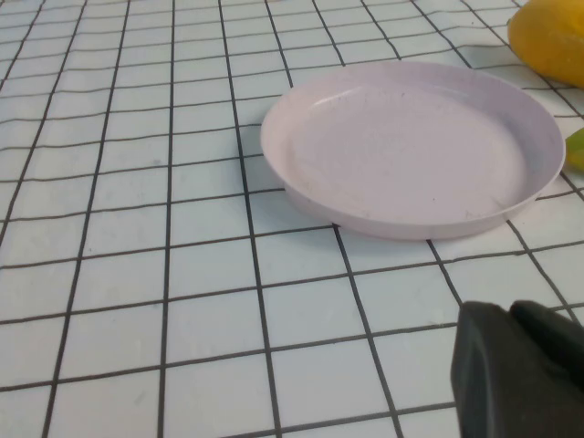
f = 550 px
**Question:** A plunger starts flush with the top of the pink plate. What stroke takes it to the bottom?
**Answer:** Around 1.6 centimeters.

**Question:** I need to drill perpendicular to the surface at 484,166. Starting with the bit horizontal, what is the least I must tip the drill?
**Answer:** Around 90°.

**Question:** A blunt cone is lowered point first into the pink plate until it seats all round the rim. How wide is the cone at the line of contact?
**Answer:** Around 17.3 centimeters.

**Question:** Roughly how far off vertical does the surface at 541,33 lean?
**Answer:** Around 16°.

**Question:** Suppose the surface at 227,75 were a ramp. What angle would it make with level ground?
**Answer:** Around 0°.

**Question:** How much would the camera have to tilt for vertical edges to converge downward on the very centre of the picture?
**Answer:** Around 49°.

